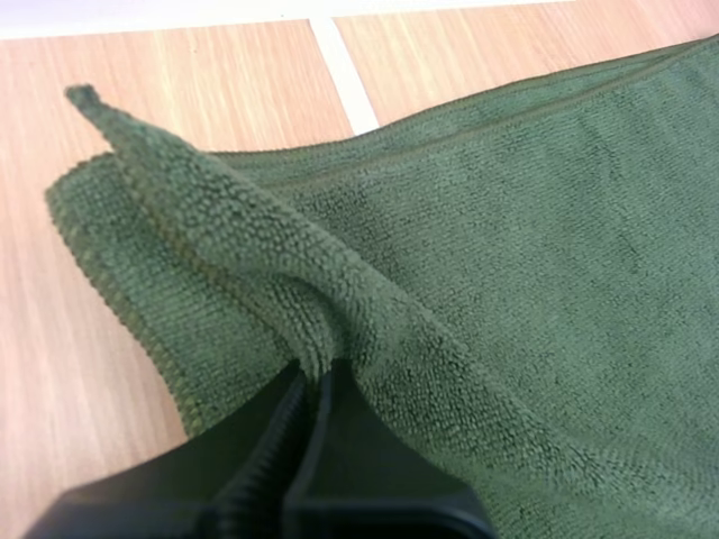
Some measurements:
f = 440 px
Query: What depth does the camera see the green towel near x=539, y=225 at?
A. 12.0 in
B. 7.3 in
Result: B.
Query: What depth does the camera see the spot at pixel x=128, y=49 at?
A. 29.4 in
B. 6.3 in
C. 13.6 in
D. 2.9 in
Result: B.
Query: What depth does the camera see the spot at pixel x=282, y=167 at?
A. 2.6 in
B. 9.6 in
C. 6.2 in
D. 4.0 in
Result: C.
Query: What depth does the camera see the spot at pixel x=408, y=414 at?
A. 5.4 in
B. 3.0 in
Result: A.
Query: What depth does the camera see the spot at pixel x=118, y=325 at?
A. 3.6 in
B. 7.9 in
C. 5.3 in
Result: C.
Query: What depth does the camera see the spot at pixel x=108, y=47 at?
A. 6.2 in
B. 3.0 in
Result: A.
